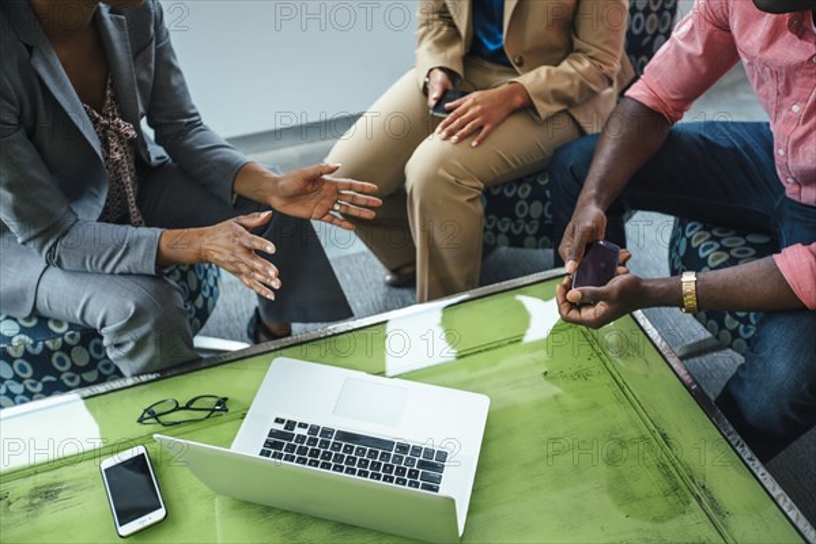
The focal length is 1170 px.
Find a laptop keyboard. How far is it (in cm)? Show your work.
Location: (355, 454)
Endpoints: (267, 437), (444, 471)
Size in the image = √((444 - 267)² + (471 - 437)²) = 180 px
Real size ≈ 25.4 cm
Depth = focal length · real size / size in the image = 1170 · 25.4 / 180 = 165.1 cm
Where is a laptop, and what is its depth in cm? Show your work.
Location: (350, 450)
Endpoints: (154, 437), (478, 459)
Size in the image = √((478 - 154)² + (459 - 437)²) = 325 px
Real size ≈ 45.7 cm
Depth = focal length · real size / size in the image = 1170 · 45.7 / 325 = 164.5 cm
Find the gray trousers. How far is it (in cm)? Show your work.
Location: (159, 302)
Endpoints: (34, 310), (325, 256)
Size in the image = √((325 - 34)² + (310 - 256)²) = 296 px
Real size ≈ 49.3 cm
Depth = focal length · real size / size in the image = 1170 · 49.3 / 296 = 194.9 cm
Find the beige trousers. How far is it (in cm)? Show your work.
Location: (438, 177)
Endpoints: (381, 259), (514, 71)
Size in the image = √((514 - 381)² + (259 - 71)²) = 230 px
Real size ≈ 43.6 cm
Depth = focal length · real size / size in the image = 1170 · 43.6 / 230 = 221.8 cm
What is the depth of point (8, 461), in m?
1.688
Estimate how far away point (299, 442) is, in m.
1.672
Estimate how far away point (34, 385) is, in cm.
200.3
